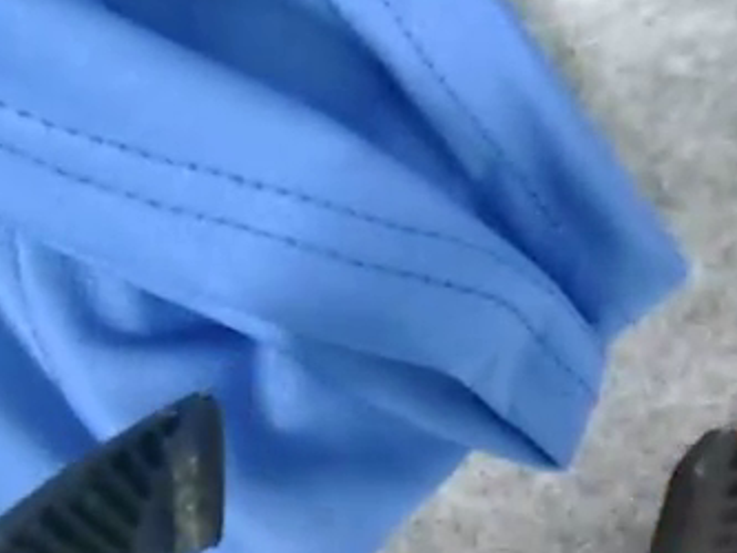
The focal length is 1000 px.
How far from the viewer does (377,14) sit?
5.21 inches

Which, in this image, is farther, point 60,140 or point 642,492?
point 642,492

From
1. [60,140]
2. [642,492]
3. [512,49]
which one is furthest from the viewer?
[642,492]

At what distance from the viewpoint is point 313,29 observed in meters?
0.14

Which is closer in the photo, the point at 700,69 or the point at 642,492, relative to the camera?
the point at 700,69

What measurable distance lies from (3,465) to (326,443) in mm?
50

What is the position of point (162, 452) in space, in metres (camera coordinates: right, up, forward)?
(-0.024, -0.021, 0.115)

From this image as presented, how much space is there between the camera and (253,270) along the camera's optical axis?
4.78 inches

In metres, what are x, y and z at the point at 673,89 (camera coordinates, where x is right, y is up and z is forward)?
(0.043, 0.027, 0.146)

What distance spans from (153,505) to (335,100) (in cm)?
6.2

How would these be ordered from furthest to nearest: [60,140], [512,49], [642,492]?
1. [642,492]
2. [512,49]
3. [60,140]

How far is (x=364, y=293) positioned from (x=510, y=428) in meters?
0.04

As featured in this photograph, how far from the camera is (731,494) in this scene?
112 mm

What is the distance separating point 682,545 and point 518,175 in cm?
5.5

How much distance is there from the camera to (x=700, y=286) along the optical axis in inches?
6.28

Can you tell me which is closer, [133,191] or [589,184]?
[133,191]

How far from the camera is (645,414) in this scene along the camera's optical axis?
17.0cm

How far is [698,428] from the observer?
0.17 meters

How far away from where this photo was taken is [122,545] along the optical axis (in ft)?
0.33

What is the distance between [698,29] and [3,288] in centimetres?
10.4

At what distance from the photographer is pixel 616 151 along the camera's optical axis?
0.15 metres

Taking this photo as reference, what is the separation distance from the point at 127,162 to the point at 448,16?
1.86 inches

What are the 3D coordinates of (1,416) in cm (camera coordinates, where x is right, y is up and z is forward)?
(-5.3, -2.0, 14.2)
